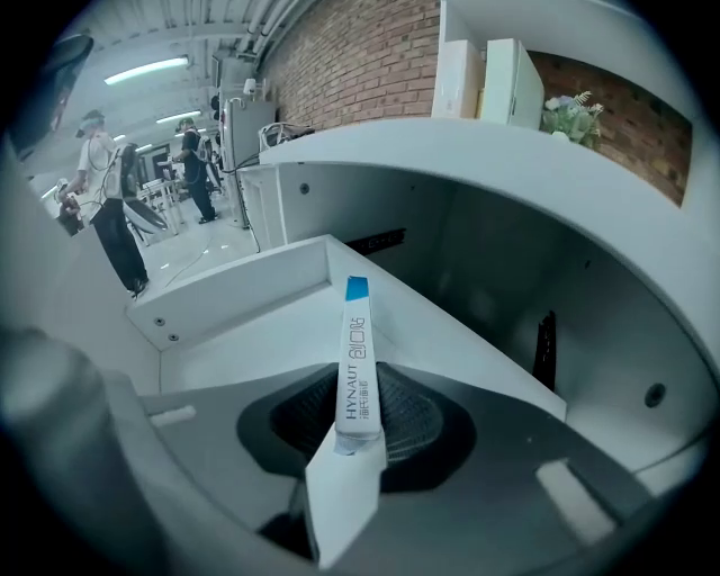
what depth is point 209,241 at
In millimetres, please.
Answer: 1655 millimetres
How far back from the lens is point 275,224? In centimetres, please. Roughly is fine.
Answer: 70 centimetres
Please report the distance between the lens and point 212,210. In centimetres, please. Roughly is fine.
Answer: 232 centimetres
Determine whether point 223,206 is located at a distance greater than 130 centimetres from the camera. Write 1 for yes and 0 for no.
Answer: 1
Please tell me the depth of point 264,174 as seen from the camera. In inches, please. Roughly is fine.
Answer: 22 inches
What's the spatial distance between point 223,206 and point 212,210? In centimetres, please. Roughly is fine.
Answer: 62 centimetres
